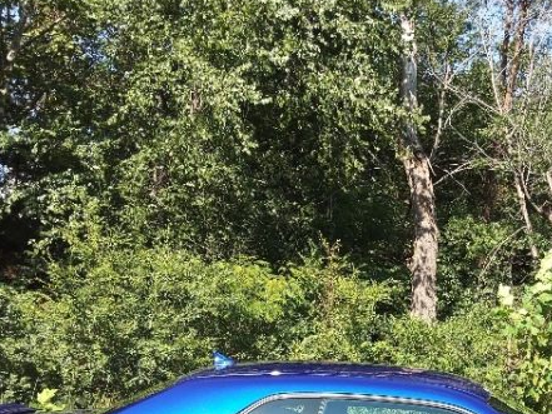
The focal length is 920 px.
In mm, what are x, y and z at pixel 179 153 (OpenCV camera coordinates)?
(-1356, -751, 13638)

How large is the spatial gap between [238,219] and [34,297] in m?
4.12

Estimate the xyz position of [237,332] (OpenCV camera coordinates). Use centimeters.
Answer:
(-43, 139, 1028)

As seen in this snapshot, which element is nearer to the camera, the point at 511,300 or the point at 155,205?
the point at 511,300

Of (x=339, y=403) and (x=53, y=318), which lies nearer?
(x=339, y=403)

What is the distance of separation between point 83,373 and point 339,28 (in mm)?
6506

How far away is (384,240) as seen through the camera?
1782 centimetres

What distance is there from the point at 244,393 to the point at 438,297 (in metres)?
13.8

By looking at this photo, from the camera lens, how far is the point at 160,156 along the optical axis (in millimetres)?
14046

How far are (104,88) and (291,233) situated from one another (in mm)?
4456

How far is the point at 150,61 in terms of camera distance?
13965 millimetres

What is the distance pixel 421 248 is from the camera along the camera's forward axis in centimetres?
1764

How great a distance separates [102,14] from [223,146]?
294 cm

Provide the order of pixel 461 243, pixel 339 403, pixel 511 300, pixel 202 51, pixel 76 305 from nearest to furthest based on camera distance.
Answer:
pixel 339 403
pixel 511 300
pixel 76 305
pixel 202 51
pixel 461 243

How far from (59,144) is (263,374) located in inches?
485

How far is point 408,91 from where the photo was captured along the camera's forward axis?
16409 mm

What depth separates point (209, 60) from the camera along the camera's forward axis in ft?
43.8

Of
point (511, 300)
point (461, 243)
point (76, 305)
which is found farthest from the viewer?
point (461, 243)

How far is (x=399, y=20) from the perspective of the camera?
50.2 ft

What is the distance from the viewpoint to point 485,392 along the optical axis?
14.3 feet

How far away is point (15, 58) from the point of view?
1831 centimetres

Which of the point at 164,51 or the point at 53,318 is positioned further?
the point at 164,51

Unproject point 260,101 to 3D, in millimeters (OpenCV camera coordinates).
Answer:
(-187, -1435, 13058)
